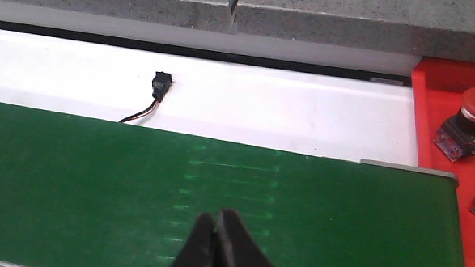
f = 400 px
<question>From the wrist camera view, is the red tray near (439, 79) on the gripper's left side? Answer in JSON.</question>
<answer>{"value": false}</answer>
